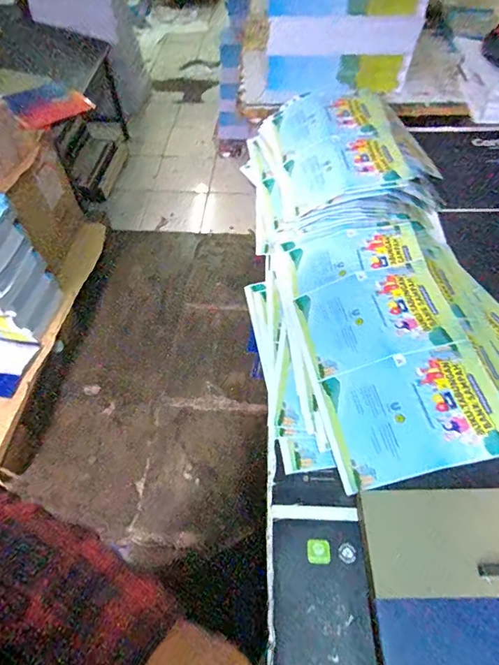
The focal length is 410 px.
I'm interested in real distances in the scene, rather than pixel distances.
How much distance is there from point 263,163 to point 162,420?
0.935 meters

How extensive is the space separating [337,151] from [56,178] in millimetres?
1441

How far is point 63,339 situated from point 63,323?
6.5cm

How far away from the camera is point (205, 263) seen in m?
1.874

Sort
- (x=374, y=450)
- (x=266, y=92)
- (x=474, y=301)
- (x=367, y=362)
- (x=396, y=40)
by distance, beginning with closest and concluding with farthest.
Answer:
(x=374, y=450) < (x=367, y=362) < (x=474, y=301) < (x=396, y=40) < (x=266, y=92)

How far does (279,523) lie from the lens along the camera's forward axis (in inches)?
19.29

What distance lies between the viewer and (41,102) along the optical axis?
1720mm

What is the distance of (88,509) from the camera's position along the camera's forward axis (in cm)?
125.5

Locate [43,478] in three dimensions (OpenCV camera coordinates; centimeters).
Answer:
(-66.4, 47.3, 131.4)

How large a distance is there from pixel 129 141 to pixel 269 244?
211.7 cm

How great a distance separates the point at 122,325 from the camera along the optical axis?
167.1cm

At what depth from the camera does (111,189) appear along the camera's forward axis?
7.615 feet

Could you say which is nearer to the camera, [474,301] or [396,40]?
[474,301]

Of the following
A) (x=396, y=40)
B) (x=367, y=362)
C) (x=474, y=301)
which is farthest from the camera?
(x=396, y=40)

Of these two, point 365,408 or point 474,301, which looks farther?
point 474,301

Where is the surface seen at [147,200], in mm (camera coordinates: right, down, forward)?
(-556, -716, 2212)

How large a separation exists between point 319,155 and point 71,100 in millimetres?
1553

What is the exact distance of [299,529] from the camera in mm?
487

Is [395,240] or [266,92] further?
[266,92]

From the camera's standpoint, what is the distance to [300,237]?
73.9 centimetres

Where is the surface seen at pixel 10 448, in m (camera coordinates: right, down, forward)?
(-0.778, 0.377, 1.326)

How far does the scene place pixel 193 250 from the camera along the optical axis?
6.330 ft

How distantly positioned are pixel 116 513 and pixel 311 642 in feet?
3.181
